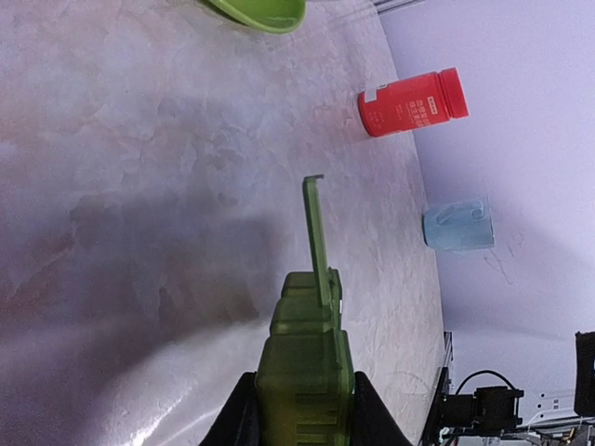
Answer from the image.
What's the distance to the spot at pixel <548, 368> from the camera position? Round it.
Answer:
21 in
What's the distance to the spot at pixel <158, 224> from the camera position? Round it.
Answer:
5 in
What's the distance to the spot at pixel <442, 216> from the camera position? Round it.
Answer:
18 in
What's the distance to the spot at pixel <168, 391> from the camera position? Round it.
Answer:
4 in
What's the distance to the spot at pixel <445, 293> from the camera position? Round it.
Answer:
26 in
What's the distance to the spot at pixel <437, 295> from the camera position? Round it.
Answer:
22 in
